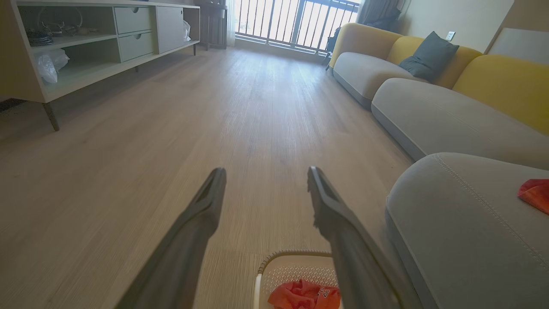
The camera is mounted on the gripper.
The range from the camera to point <368, 183> is 0.97 meters.
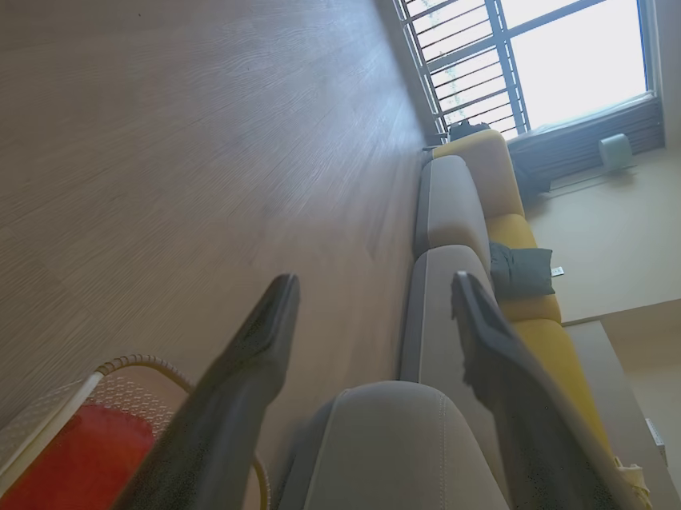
The range from the camera to point <428, 81> is 3.35 meters.
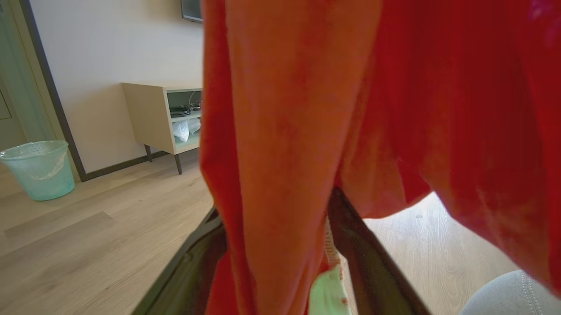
The range from the camera to point <133, 266> is 0.73 meters.
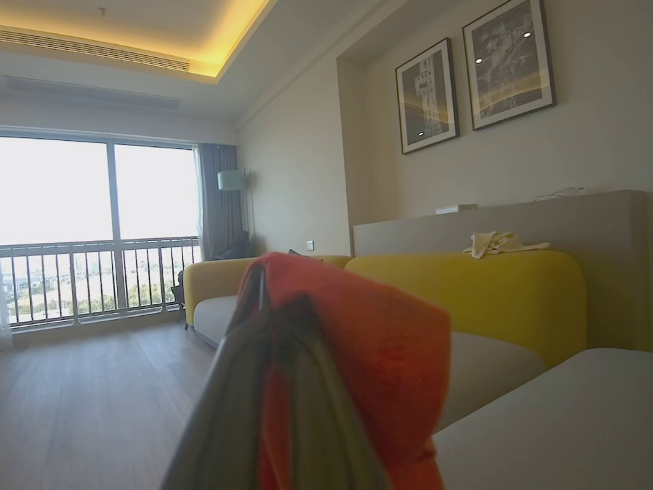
The range from the camera to point <556, 20> is 1.59 meters.
